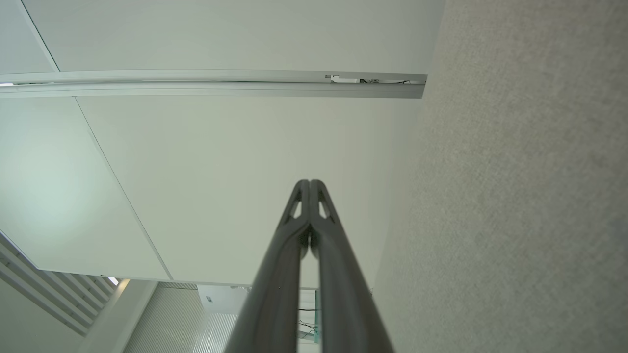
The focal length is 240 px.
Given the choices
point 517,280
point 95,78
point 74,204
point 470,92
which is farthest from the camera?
point 74,204

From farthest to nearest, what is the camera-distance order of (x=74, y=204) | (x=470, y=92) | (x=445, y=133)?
(x=74, y=204)
(x=445, y=133)
(x=470, y=92)

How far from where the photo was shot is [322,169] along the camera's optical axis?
31.37 inches

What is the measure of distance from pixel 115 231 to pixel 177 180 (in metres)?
0.508

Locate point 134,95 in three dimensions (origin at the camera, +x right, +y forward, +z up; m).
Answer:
(-0.524, 0.693, 0.228)

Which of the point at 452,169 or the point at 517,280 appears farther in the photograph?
the point at 452,169

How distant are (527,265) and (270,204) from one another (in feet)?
2.645

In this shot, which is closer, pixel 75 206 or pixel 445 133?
pixel 445 133

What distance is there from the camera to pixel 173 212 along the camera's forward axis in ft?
3.153

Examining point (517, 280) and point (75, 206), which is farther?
point (75, 206)

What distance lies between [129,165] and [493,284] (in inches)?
40.73

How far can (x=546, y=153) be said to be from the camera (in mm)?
143

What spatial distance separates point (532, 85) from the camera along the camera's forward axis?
15.4 centimetres

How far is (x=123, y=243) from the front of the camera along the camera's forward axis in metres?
1.109

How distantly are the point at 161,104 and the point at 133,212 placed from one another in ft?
1.783

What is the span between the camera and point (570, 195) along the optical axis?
0.418 ft

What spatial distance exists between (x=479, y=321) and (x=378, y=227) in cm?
74.8

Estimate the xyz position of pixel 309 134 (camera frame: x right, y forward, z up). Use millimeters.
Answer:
(-10, 728, 120)

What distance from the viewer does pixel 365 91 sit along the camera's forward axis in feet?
2.127

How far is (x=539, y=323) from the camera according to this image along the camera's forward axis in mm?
142

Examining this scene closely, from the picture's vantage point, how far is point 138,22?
57.6cm

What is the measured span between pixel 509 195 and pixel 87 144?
1.124 m

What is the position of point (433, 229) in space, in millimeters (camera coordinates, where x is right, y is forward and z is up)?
(144, 285, -67)
